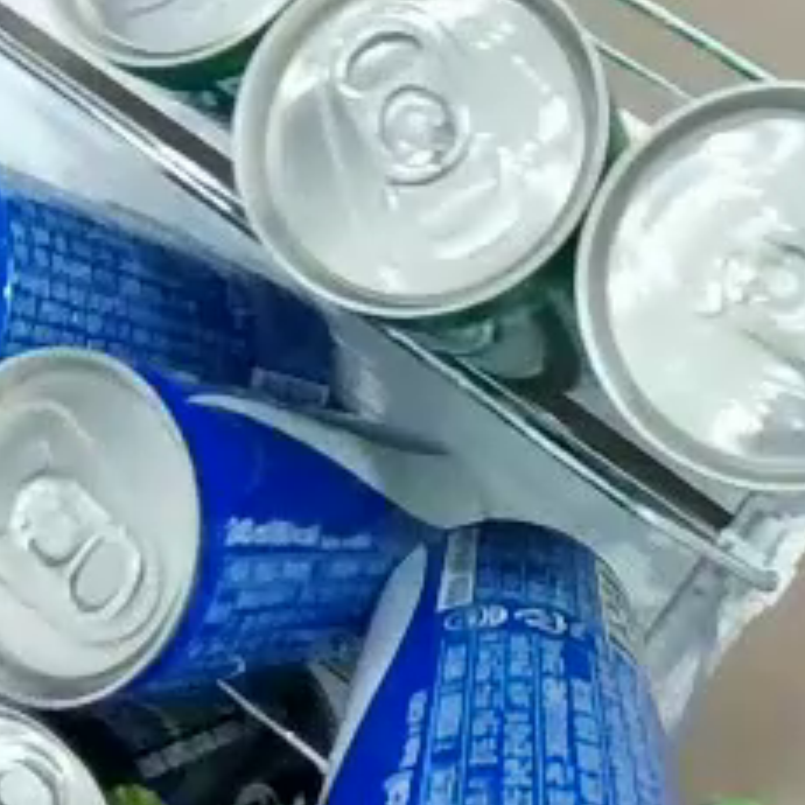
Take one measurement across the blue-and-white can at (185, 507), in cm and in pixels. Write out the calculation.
Actual span ≈ 4.5 cm
Edges: (136, 695), (216, 390)
Span in pixels = √((216 − 136)² + (695 − 390)²) = 315 px
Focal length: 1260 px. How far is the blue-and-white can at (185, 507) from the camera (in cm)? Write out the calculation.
Distance from the camera = focal length × actual span ÷ span in pixels = 1260 × 4.5 ÷ 315 = 18.0 cm
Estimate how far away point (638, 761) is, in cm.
14.5
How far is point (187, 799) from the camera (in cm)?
21.4
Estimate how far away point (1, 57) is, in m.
0.331
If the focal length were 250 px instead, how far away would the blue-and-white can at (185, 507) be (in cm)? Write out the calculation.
Distance from the camera = focal length × actual span ÷ span in pixels = 250 × 4.5 ÷ 315 = 3.6 cm
